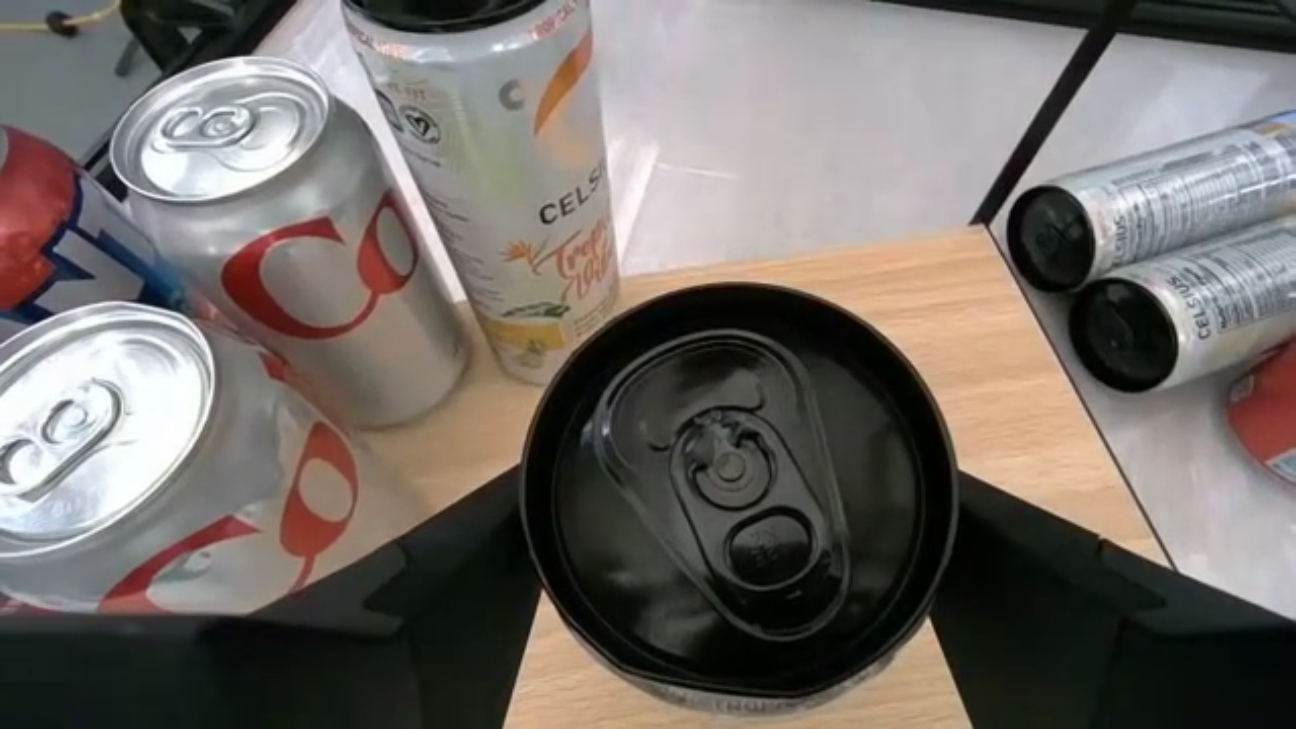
[request] In image pixel coordinates, with x growing rightward, does the black-topped can located at (740, 499) have a larger x value than the silver Diet Coke can located at (195, 495)?
(a) no
(b) yes
[reply] (b)
[request] Would a depth camera at this viewpoint give the black-topped can located at (740, 499) a lesser depth reading than the silver Diet Coke can located at (195, 495)?
(a) no
(b) yes
[reply] (b)
[request] Numbering the items starting from the image's left edge, which gets number 1, the black-topped can located at (740, 499) or the silver Diet Coke can located at (195, 495)?
(a) the silver Diet Coke can
(b) the black-topped can
[reply] (a)
[request] When the silver cola can located at (268, 203) is dragged toward the photo's centre, which side of it leads, left or right?
(a) left
(b) right
[reply] (b)
[request] If the photo were flipped vertically, which side would the silver cola can located at (268, 203) be on, left or right?
(a) right
(b) left
[reply] (b)
